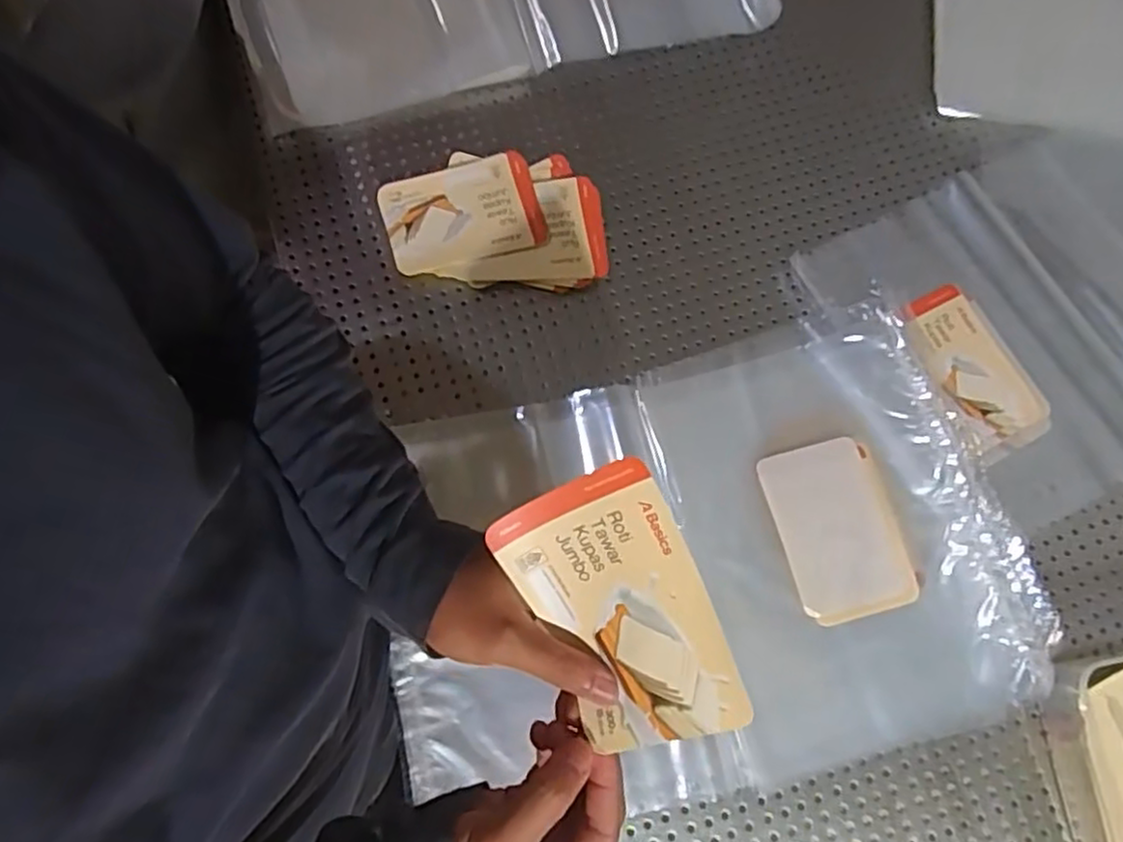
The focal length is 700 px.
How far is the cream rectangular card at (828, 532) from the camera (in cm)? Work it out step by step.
Edge pixels: (810, 444), (869, 616)
Actual span ≈ 14.4 cm
Span in the image = √((869 - 810)² + (616 - 444)²) = 182 px
Depth = focal length × actual span / span in the image = 700 × 14.4 / 182 = 55.4 cm
